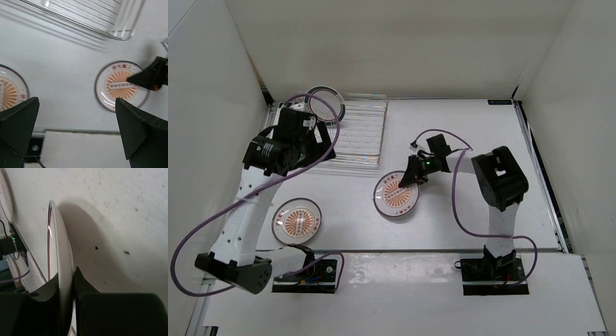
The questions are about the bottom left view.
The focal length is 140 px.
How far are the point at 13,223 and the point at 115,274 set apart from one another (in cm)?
46.9

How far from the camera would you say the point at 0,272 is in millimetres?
4506

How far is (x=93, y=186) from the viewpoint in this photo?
119 millimetres

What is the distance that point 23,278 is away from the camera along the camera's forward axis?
31.67 inches

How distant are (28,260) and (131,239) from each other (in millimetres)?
420

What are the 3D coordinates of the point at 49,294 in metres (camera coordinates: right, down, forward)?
(-0.019, 0.024, 0.075)

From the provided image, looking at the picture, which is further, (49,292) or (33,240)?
(33,240)

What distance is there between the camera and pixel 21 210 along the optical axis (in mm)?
341

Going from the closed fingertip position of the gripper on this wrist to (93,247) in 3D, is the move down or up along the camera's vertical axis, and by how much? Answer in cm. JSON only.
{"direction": "up", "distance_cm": 2.3}

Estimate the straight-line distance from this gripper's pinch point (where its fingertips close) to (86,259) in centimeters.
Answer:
2.6

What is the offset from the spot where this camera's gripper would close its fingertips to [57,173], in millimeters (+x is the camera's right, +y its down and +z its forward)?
(-16, -109, 8)

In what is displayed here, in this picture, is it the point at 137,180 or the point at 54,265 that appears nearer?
the point at 137,180

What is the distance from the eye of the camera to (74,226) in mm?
164

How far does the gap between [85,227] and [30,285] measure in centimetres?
61.5

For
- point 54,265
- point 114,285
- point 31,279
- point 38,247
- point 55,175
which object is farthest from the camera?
point 31,279

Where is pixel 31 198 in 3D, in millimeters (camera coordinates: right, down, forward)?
(-99, -101, 254)

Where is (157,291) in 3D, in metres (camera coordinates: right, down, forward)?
(0.054, 0.029, 0.101)

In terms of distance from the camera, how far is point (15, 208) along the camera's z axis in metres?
0.389

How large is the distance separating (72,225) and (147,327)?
0.148m

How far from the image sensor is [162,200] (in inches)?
3.16

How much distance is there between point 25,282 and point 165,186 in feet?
2.780

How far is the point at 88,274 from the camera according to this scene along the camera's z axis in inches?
6.80

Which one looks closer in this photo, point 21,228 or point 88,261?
point 88,261

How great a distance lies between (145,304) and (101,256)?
108 millimetres

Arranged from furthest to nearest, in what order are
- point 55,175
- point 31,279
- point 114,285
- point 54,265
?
1. point 31,279
2. point 54,265
3. point 55,175
4. point 114,285

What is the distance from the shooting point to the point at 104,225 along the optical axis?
123mm

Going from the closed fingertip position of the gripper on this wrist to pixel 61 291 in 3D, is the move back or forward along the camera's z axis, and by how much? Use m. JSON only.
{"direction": "back", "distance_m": 0.054}
